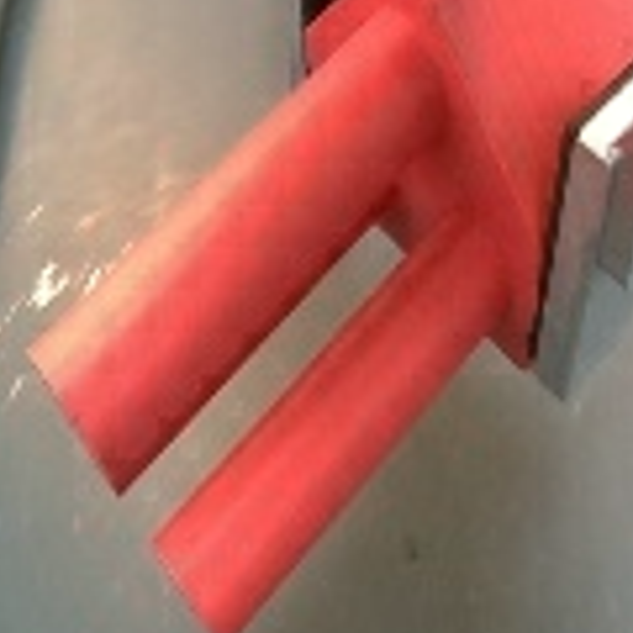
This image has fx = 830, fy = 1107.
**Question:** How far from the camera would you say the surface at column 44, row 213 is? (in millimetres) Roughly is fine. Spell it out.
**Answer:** Two hundred sixty-four millimetres

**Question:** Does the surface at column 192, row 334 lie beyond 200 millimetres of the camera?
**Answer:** No

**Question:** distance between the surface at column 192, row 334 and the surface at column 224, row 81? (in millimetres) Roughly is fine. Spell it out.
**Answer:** One hundred seventy-four millimetres

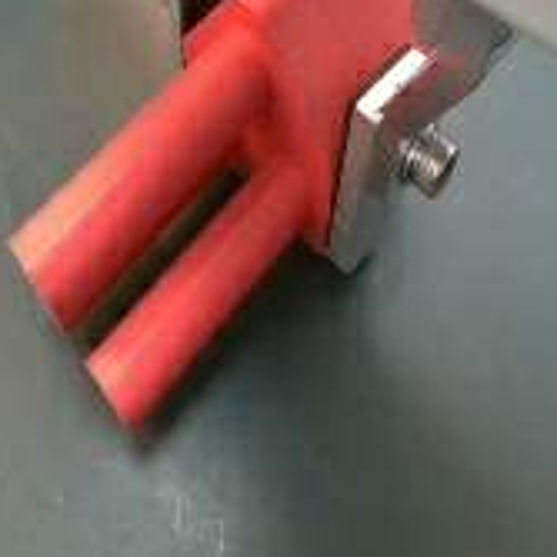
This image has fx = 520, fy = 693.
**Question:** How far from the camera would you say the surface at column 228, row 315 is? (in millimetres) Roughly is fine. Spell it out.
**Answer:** One hundred thirty-seven millimetres

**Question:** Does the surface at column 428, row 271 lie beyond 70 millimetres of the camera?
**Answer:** Yes

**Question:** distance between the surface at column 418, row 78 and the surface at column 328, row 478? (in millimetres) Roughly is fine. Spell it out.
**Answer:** Seventy-two millimetres

